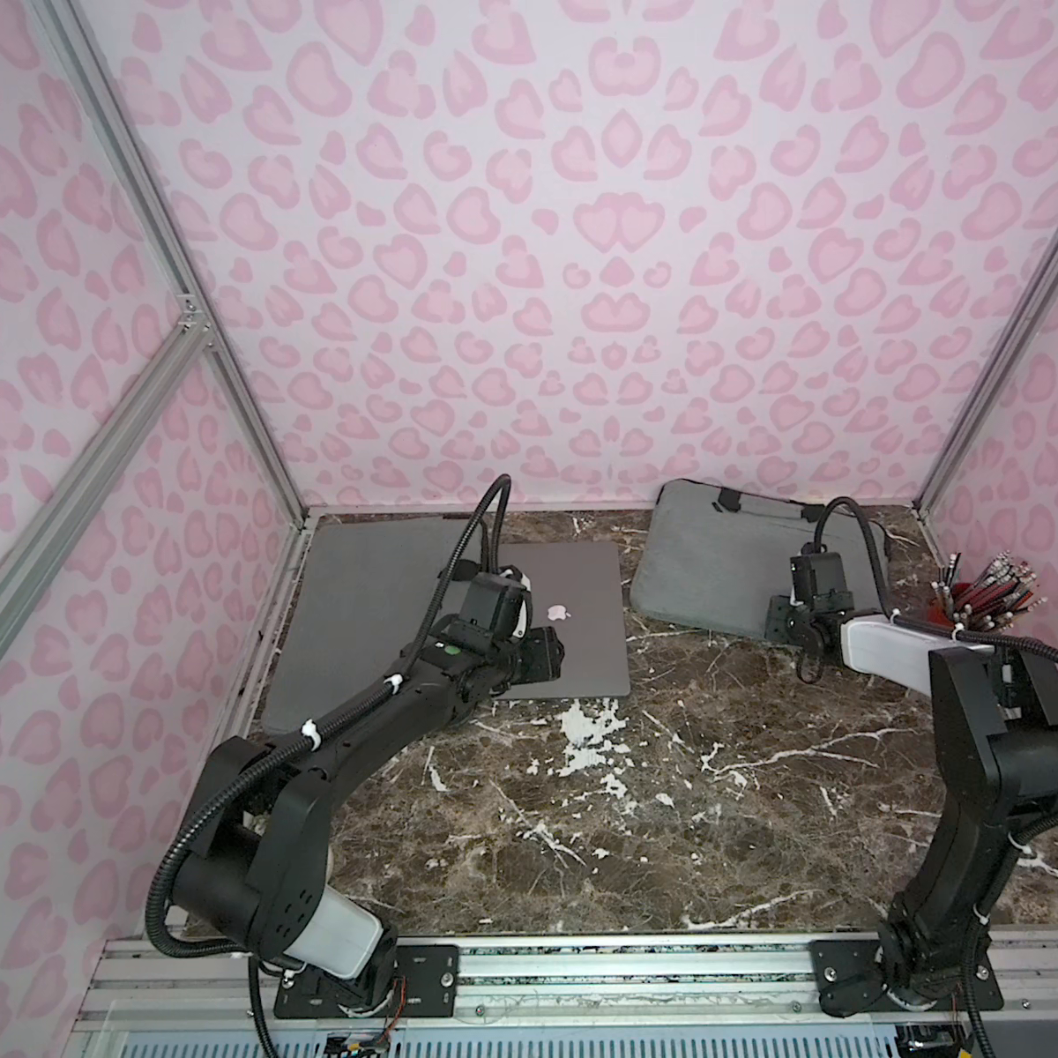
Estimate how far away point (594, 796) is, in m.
0.893
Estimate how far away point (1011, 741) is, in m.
0.518
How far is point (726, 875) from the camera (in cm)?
82.6
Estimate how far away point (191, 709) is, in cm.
96.0
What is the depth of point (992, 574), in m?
0.891
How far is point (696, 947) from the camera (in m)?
0.788
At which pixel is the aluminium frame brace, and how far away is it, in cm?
(85, 465), 73.5 cm
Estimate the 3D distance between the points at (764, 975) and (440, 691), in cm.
52.6
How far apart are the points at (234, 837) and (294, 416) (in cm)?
81.3
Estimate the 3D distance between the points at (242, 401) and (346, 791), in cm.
79.2
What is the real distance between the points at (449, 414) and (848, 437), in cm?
69.6
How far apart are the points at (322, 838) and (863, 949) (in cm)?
65.1
